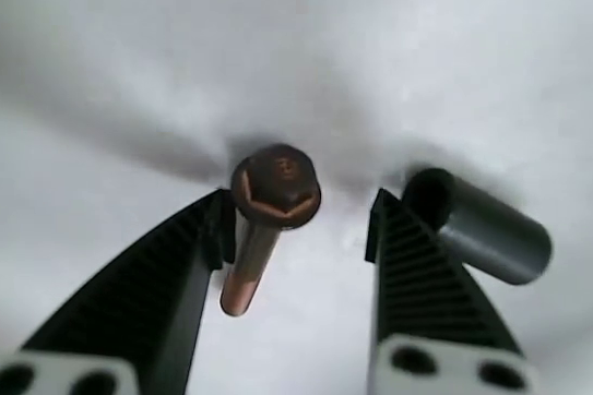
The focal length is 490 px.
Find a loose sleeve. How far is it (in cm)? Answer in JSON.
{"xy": [479, 224], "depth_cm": 13.1}
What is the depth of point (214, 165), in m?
0.134
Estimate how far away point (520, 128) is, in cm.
12.3
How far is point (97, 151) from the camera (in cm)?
12.9
